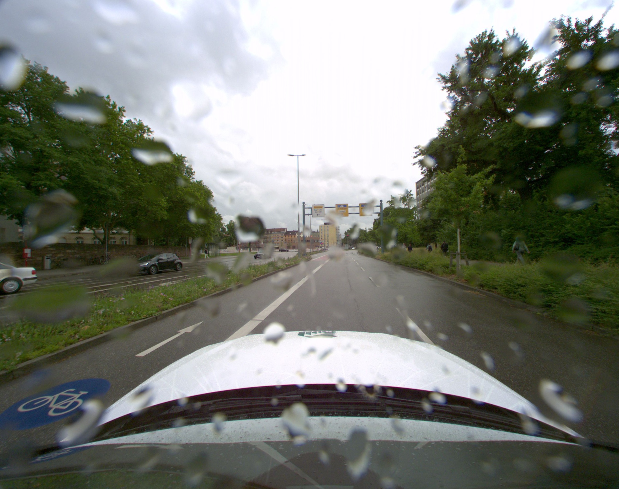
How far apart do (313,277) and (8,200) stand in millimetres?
20661

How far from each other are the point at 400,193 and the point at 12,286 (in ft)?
203

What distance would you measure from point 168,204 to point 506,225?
34.0 meters

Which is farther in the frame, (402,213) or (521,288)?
(402,213)

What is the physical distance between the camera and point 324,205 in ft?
105

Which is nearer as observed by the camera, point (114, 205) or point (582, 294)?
point (582, 294)

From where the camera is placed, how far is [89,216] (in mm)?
24532

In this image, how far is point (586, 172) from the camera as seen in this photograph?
1618 cm

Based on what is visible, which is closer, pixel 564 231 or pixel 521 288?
pixel 521 288

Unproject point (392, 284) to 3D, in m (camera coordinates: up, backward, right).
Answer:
(-1.61, -9.22, 3.12)

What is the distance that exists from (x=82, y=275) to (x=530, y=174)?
35760 millimetres

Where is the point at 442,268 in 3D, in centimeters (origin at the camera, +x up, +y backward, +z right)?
(-120, -1109, 617)

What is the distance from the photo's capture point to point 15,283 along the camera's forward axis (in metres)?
9.03

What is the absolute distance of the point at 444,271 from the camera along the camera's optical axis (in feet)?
36.2

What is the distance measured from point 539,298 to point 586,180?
18.6 metres

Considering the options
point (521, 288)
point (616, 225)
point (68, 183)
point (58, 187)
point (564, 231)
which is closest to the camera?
point (521, 288)

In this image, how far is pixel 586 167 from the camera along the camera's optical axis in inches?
631

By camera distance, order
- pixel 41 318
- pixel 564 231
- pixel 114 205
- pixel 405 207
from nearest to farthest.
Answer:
1. pixel 41 318
2. pixel 564 231
3. pixel 114 205
4. pixel 405 207

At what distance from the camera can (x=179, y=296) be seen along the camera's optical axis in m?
5.96

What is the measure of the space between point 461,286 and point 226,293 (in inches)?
325

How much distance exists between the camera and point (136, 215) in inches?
1160

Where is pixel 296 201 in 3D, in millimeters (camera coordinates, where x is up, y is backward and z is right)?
(5582, -31743, -2365)

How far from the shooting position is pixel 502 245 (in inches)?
646
